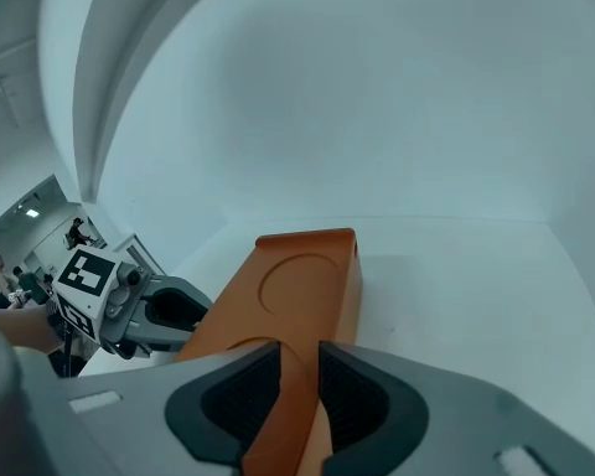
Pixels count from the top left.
Operator: Work out whether the surface at (231,94) or the surface at (148,285) is the more distant one. Reply in plain English.
Robot: The surface at (231,94) is deeper.
Operator: Work out whether the surface at (242,112) or the surface at (180,289) is the more distant one. Reply in plain English.
Robot: The surface at (242,112) is deeper.
Operator: Work out whether the surface at (291,136) or the surface at (438,278) is the more distant one. Reply in plain English.
Robot: The surface at (291,136) is deeper.
Operator: What distance separates the surface at (275,195) from the camera (inches)? Reply in plain English.
Robot: 18.3 inches, roughly.
Operator: How much is the distance from the surface at (291,136) to the surface at (148,285) (inches)? Reply in plain English.
Robot: It comes to 13.8 inches.
Operator: How far is the surface at (231,94) to the surface at (242,112) (inches)? Reply in plain English.
Robot: approx 1.9 inches
Operator: I'd like to know the distance between the surface at (275,195) and the surface at (438,278). [inches] Reply in plain English.
Robot: 15.2 inches
